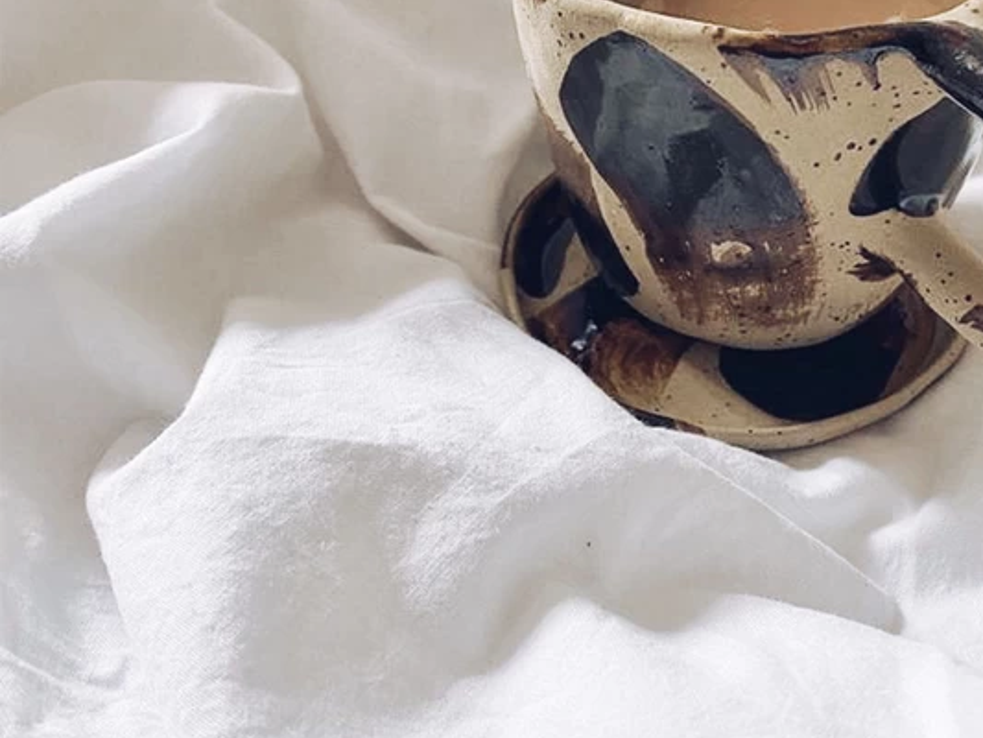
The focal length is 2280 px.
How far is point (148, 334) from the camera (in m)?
0.401
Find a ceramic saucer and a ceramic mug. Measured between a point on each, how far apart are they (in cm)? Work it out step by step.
Ceramic saucer: at (705, 366), depth: about 42.4 cm
Ceramic mug: at (812, 115), depth: about 36.7 cm
Offset across the image: about 4.4 cm
Depth offset = 42.4 - 36.7 = 5.7 cm
Straight-line distance = sqrt(offset across the image^2 + depth offset^2) = sqrt(4.4^2 + 5.7^2) = 7.2 cm
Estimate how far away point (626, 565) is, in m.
0.368
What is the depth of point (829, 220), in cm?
38.7
